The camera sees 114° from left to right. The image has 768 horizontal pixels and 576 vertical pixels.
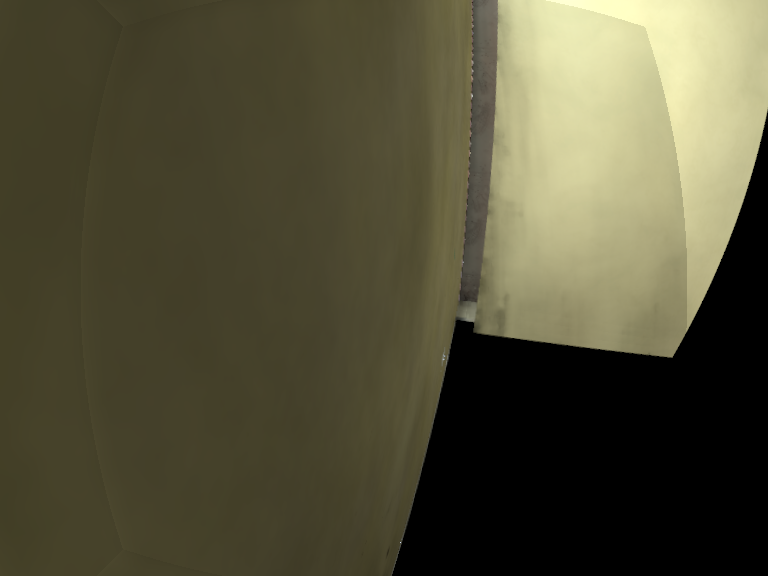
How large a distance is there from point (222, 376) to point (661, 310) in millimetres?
1892

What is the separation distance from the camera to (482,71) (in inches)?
53.06

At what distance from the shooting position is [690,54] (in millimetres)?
854

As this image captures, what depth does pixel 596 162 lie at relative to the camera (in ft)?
3.991

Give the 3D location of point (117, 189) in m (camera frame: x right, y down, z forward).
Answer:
(-0.078, -0.029, 0.092)

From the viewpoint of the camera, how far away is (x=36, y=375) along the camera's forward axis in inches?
2.75

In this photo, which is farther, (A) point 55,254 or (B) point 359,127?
(B) point 359,127

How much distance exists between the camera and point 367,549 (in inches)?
21.23

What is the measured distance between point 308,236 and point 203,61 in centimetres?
12.4

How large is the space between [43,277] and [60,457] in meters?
0.052

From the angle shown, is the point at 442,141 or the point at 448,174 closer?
the point at 442,141

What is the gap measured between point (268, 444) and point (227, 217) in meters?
0.130

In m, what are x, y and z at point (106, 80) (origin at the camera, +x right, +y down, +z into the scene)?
(-0.078, -0.058, 0.078)

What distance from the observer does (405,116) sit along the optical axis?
1.346 feet

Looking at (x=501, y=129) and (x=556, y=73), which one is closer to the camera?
(x=556, y=73)

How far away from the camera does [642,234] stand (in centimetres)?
131.0

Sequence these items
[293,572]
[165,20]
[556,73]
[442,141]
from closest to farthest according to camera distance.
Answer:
[165,20]
[293,572]
[442,141]
[556,73]

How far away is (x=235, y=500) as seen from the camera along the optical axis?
17.0cm

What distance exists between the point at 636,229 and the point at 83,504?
167.8 centimetres

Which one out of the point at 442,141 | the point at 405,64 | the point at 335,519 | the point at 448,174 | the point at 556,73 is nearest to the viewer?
the point at 335,519

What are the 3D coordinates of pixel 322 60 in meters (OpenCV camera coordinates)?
(-0.036, -0.135, 0.200)

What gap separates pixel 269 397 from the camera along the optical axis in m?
0.200

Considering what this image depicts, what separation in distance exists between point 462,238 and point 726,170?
1.198 m
